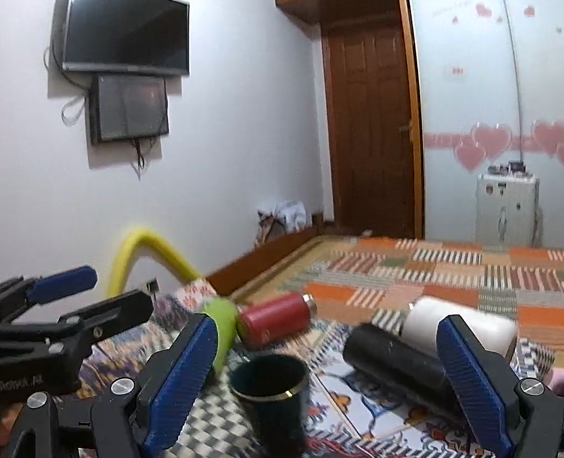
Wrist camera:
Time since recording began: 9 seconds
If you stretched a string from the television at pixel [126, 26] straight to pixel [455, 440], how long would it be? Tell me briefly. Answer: Somewhere around 67.3 inches.
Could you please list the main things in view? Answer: Screen, door, bed, cup, bottles, robot gripper
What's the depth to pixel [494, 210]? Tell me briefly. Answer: I'd estimate 62.3 inches.
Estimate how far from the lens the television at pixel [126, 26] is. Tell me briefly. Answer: I'd say 46.2 inches.
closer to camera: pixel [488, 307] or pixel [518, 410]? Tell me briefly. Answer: Pixel [518, 410] is in front.
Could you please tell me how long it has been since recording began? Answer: It has been 9 seconds since recording began.
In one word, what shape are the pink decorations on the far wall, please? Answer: Hearts
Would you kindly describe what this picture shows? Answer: A robot gripper is in a room with a wooden door, a wall-mounted screen, and several colourful cylindrical objects resting on patterned fabric.
